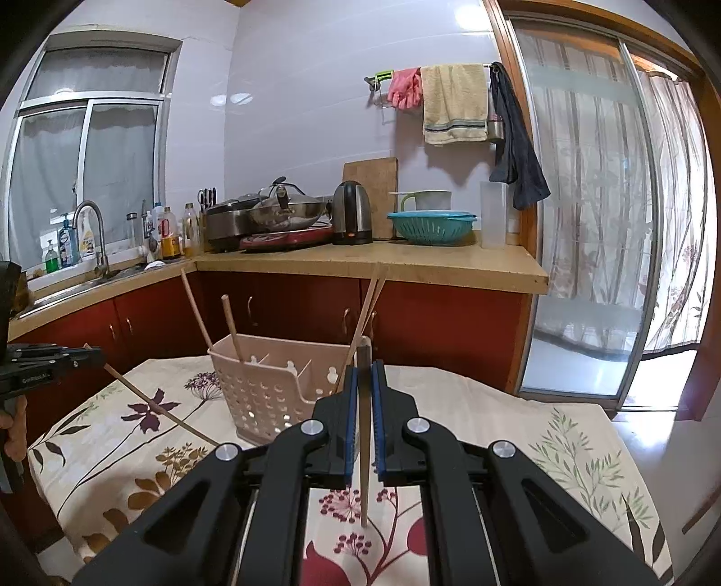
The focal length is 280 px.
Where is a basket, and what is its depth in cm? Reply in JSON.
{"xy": [436, 228], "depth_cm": 81.0}
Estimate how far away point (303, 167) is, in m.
1.247
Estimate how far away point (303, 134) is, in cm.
119.4
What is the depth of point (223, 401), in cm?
42.6
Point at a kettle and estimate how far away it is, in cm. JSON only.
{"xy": [351, 204], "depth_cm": 89.5}
